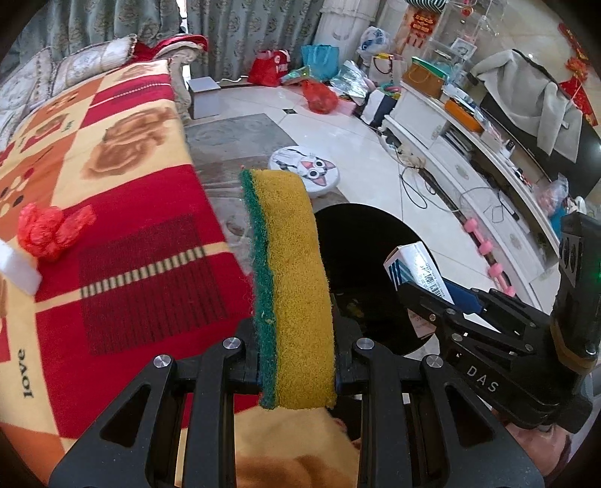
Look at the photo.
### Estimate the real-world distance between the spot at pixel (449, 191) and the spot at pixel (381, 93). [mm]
About 860 millimetres, straight-line.

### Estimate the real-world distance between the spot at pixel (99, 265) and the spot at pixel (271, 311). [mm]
About 206 millimetres, straight-line.

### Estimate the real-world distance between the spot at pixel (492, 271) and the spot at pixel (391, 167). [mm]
About 880 millimetres, straight-line.

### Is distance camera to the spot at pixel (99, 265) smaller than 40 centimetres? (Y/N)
Y

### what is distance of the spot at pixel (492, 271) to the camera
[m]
That's 0.954 metres.

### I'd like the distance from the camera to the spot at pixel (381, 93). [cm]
135.2 centimetres, roughly.

